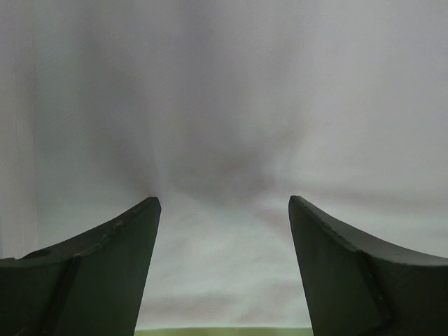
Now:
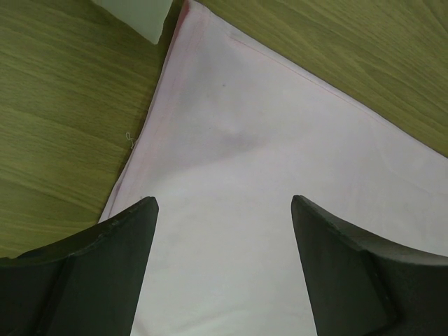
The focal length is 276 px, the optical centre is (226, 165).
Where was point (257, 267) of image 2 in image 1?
[302, 94]
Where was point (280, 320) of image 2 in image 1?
[361, 201]
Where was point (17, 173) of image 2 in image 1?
out of view
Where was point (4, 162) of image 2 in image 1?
out of view
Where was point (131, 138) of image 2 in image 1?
out of view
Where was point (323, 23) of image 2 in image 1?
out of view
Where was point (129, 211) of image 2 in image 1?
on the gripper
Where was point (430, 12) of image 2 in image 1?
out of view
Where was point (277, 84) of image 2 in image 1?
out of view
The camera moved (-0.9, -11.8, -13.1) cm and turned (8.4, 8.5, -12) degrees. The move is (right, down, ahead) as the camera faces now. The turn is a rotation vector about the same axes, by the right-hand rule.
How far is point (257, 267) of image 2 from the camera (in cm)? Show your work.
In image 1: (302, 94)
Lens distortion: small
Without the rotation = (302, 94) rotated by (-8.4, -8.5, 12) degrees = (267, 149)
Shift in y = 149 − 267 = -118 px
Pixels from centre = 149 − 165 = -16 px
Depth = (focal length × move down − pixels from centre × move ahead) / shift = (276 × (-11.8) − (-16) × (-13.1)) / (-118) = (-3256.8 − 209.6) / (-118) = -3466.4 / (-118) = 29.4 cm
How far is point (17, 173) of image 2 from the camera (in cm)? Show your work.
In image 1: out of view, so can't triangulate
Estimated depth ≈ 20.3 cm
